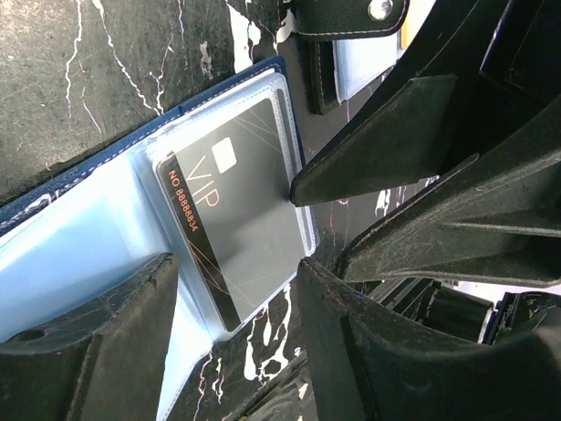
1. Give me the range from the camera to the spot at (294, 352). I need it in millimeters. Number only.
247
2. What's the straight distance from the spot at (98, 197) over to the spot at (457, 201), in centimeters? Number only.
10.9
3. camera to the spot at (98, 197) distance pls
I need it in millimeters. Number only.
112
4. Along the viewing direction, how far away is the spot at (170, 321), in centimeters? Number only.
13.4
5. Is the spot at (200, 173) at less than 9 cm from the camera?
no
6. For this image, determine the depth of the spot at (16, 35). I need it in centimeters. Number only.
9.4
